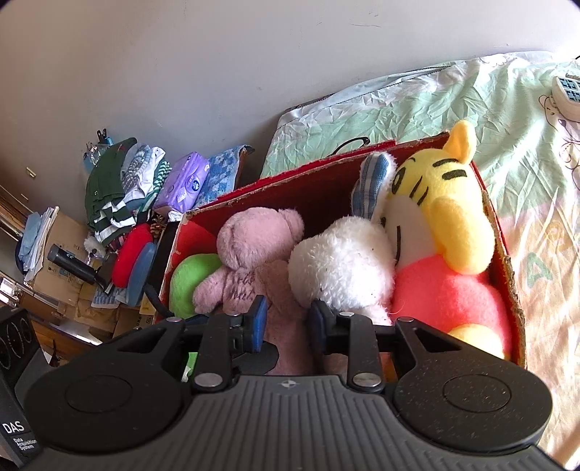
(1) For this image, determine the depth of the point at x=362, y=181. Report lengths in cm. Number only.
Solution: 18.6
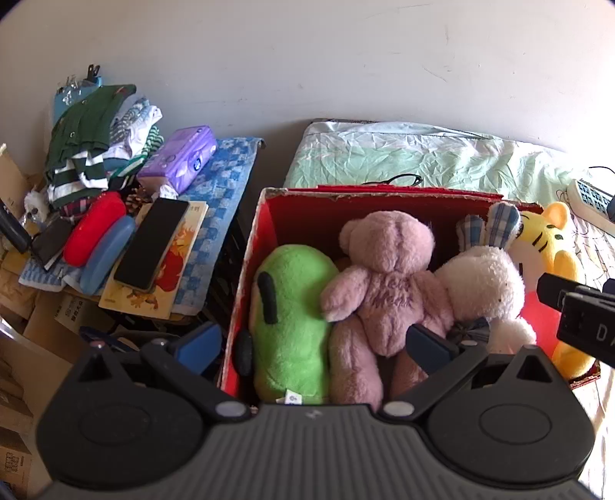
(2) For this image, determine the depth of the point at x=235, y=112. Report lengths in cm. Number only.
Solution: 60.9
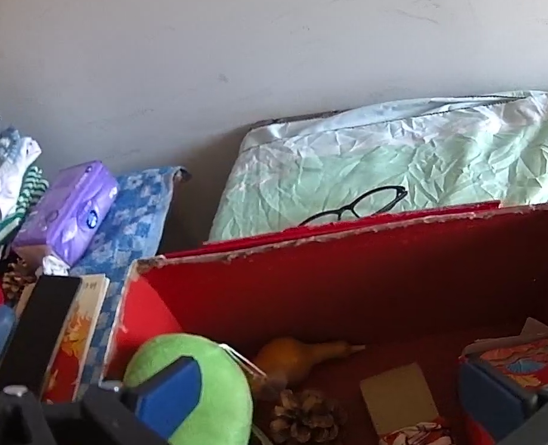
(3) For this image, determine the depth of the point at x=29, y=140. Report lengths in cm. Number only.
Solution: 64.6
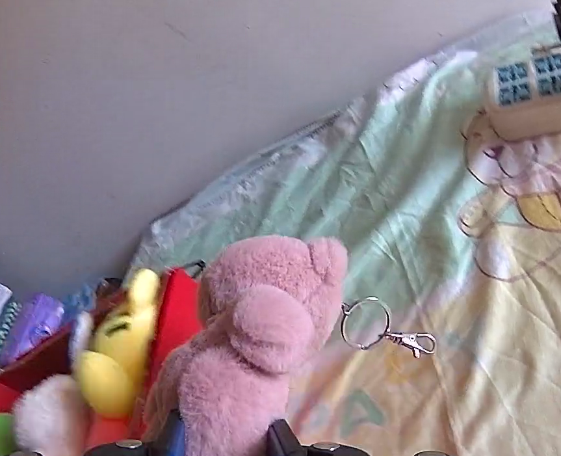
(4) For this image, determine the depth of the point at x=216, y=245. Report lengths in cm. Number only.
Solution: 61.8
